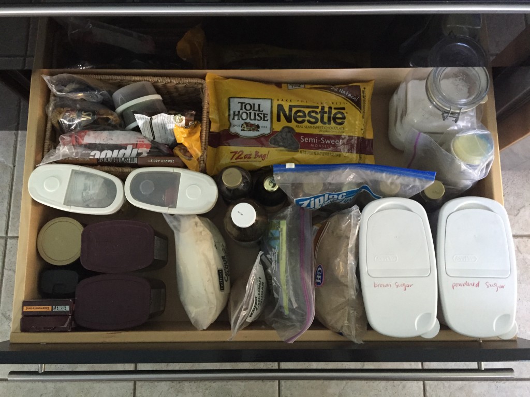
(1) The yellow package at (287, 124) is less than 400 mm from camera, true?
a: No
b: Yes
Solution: a
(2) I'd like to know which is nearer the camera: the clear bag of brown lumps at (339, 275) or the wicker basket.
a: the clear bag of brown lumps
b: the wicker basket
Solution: a
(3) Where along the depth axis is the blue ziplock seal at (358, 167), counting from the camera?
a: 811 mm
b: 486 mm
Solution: a
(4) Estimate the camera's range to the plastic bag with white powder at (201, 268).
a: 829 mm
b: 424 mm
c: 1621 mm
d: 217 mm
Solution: a
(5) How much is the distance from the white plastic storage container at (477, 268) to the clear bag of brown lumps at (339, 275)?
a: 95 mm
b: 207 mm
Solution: b
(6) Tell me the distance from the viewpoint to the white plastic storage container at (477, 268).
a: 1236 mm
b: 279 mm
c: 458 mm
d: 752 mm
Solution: d
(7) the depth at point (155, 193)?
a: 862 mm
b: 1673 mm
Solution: a
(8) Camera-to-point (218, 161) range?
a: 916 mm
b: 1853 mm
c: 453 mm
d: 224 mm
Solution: a
